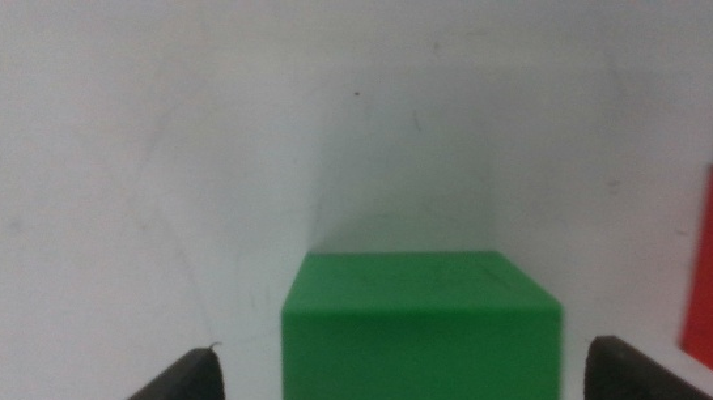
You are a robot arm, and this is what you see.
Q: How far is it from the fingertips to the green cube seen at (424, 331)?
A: 19 millimeters
